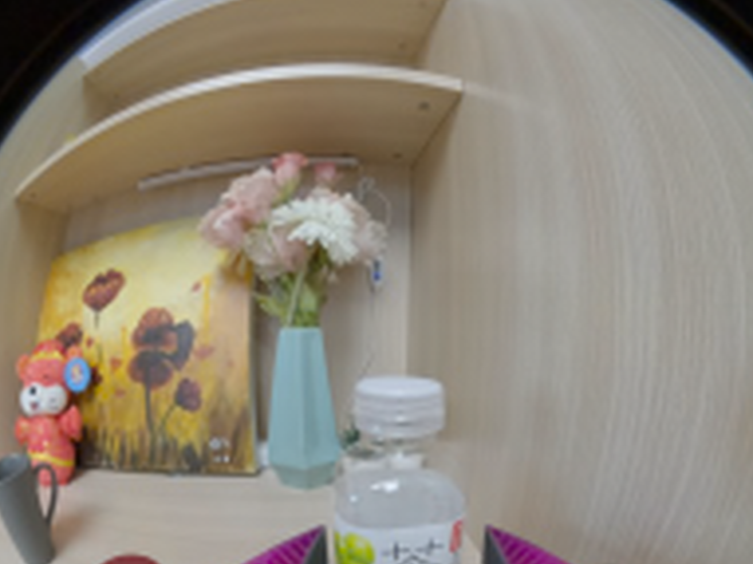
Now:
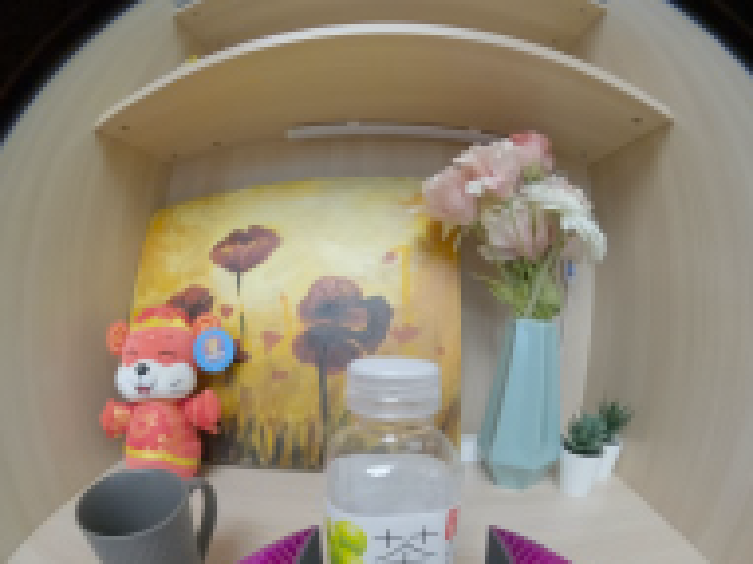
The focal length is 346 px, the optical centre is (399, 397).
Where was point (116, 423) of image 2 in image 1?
[22, 433]
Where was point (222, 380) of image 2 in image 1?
[86, 398]
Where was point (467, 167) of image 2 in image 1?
[228, 200]
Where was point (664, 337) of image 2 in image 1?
[446, 327]
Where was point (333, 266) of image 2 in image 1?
[156, 299]
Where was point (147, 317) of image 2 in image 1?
[39, 349]
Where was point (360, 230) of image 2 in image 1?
[177, 266]
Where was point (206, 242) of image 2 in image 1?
[81, 285]
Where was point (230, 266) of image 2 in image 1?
[93, 305]
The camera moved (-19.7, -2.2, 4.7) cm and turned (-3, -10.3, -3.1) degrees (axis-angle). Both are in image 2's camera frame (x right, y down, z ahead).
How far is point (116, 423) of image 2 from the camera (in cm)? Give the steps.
Match in image 1: (22, 433)
Lens distortion: too large to triangulate
Estimated depth ≈ 32.1 cm
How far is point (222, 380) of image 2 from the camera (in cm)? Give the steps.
Match in image 1: (86, 398)
Lens distortion: too large to triangulate
Estimated depth ≈ 41.5 cm
